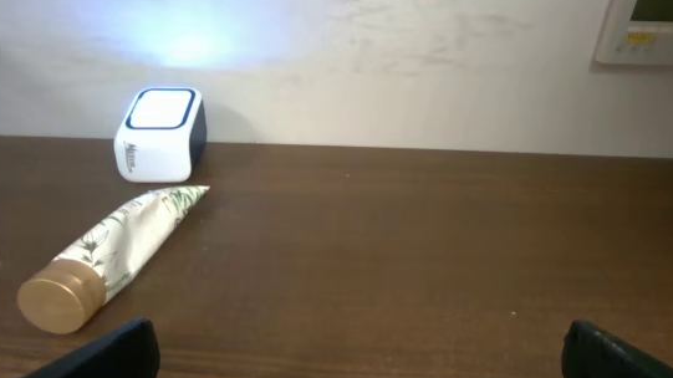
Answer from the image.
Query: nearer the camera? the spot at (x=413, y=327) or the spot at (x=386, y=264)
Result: spot at (x=413, y=327)
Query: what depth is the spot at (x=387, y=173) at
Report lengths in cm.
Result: 55.1
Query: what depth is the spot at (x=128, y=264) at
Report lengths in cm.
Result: 34.6
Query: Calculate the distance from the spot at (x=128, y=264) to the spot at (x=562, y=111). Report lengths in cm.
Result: 59.1
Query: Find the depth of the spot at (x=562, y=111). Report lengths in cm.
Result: 58.2
